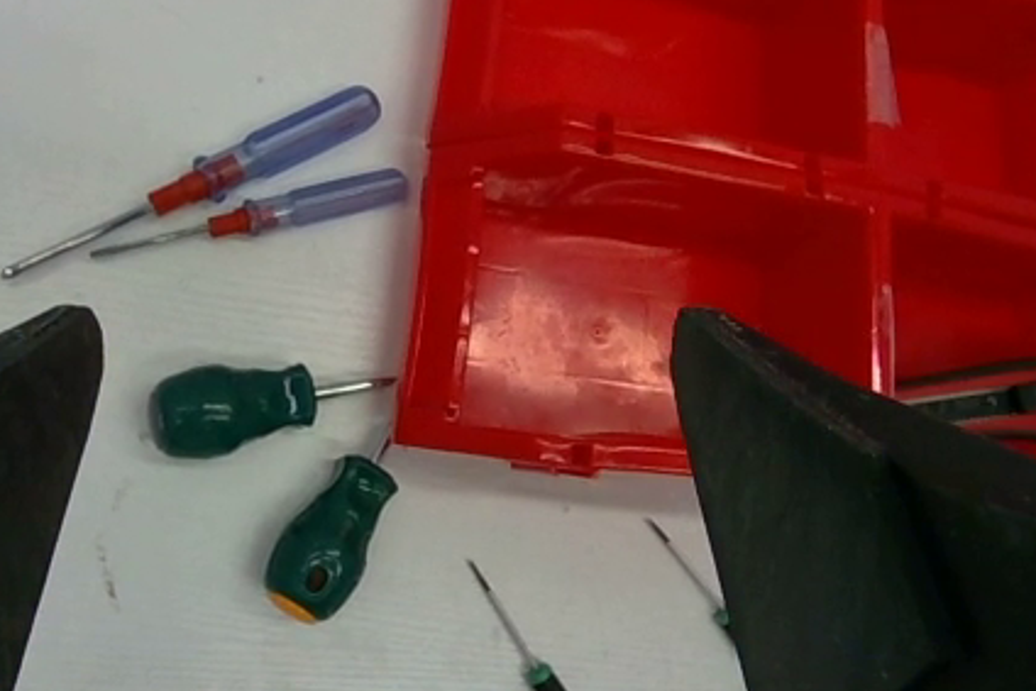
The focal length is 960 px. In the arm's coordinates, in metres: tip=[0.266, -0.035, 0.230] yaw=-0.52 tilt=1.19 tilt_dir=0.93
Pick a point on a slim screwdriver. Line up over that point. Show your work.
Slim screwdriver: at (350, 196)
Spot straight below the gripper: (245, 425)
Gap right in the image ≈ 0.039 m
Gap up in the image ≈ 0.094 m
Image right, in the arm's axes = (cos(yaw), sin(yaw)) = (cos(-0.52), sin(-0.52)) = (0.868, -0.497)
Image up, in the arm's axes = (-sin(yaw), cos(yaw)) = (0.497, 0.868)
Move = gap right * image right + gap up * image up = 0.039 * (0.868, -0.497) + 0.094 * (0.497, 0.868) = (0.081, 0.062) m
Goal = tip + move = (0.266, -0.035) + (0.081, 0.062) = (0.347, 0.027) m
Distance to move = sqrt(0.081^2 + 0.062^2) = 0.102 m
Lined up before moving (within 0.02 m)? 0.102 >= 0.02, so no
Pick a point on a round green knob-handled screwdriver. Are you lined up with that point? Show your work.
Round green knob-handled screwdriver: at (318, 562)
Spot straight below the gripper: (245, 425)
Gap right in the image ≈ 0.027 m
Gap up in the image ≈ -0.047 m
Image right, in the arm's axes = (cos(yaw), sin(yaw)) = (cos(-0.52), sin(-0.52)) = (0.868, -0.497)
Image up, in the arm's axes = (-sin(yaw), cos(yaw)) = (0.497, 0.868)
Move = gap right * image right + gap up * image up = 0.027 * (0.868, -0.497) + (-0.047) * (0.497, 0.868) = (0.000, -0.054) m
Goal = tip + move = (0.266, -0.035) + (0.000, -0.054) = (0.266, -0.089) m
Distance to move = sqrt(0.000^2 + (-0.054)^2) = 0.054 m
Lined up (within 0.02 m)? 0.054 >= 0.02, so no
